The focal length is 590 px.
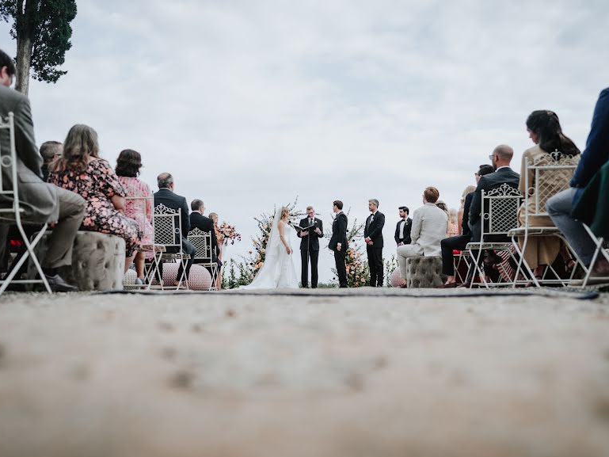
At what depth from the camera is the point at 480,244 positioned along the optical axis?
6.88m

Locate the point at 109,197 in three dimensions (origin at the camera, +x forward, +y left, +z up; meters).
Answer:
(5.99, 1.97, 0.31)

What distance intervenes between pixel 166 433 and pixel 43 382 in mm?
411

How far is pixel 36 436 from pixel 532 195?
5576 mm

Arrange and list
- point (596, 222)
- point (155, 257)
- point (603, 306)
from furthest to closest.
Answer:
point (155, 257)
point (596, 222)
point (603, 306)

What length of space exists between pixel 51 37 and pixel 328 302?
15.9m

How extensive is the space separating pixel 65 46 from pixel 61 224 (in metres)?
13.2

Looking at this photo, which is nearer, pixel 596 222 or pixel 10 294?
pixel 596 222

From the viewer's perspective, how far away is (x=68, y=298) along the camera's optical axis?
406cm

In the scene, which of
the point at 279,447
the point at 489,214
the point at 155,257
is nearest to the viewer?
the point at 279,447

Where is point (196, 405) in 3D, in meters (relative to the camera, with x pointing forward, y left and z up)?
(1.02, 0.19, -0.31)

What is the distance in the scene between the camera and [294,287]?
1508cm

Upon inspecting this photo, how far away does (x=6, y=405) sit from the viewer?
1022mm

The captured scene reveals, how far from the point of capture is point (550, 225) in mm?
5607

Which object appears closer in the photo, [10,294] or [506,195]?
[10,294]

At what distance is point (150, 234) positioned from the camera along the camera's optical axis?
7709 mm

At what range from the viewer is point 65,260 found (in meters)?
5.27

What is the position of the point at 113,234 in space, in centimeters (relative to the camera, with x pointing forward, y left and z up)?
(594, 191, -6)

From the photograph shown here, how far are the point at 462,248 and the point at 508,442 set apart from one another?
24.8 ft

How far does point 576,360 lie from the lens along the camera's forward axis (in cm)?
136

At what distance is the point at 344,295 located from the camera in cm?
410

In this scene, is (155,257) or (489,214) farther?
(155,257)

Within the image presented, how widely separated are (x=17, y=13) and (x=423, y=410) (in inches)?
707
